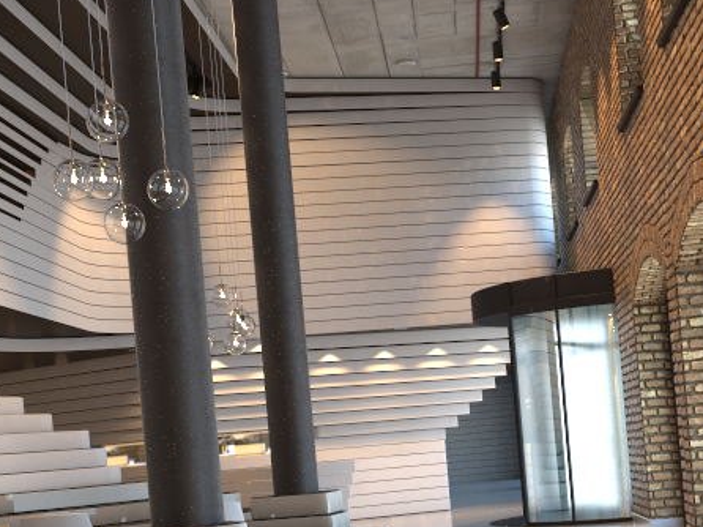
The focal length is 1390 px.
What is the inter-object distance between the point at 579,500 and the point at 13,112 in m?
7.82

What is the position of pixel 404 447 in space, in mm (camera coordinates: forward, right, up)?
(20973, 803, -2781)

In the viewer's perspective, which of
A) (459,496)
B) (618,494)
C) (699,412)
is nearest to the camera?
(699,412)

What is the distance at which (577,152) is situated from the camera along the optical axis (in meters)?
18.4

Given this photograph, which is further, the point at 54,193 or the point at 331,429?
the point at 331,429

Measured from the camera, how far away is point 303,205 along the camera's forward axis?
19.7 m

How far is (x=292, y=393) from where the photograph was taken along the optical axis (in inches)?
446

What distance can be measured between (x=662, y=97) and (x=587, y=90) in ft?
22.1

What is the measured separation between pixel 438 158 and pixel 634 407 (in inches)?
269

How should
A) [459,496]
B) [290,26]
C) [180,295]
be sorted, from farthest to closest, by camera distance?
[459,496] > [290,26] > [180,295]

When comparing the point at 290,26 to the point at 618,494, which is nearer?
the point at 618,494

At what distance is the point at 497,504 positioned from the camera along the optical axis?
21.7m

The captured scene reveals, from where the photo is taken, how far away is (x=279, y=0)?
16253 millimetres

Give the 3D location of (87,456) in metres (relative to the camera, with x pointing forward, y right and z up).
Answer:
(12.89, -2.46, -1.80)

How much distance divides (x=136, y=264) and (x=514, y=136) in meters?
13.7

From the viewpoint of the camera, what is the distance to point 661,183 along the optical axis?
11437 mm

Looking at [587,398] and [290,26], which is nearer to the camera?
[587,398]

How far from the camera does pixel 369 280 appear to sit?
775 inches

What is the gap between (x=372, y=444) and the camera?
20.8 meters

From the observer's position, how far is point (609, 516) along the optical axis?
49.0 ft

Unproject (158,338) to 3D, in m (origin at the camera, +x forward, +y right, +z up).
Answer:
(6.98, -0.96, -0.38)

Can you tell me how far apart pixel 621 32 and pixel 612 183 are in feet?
5.69

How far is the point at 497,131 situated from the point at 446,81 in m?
1.01
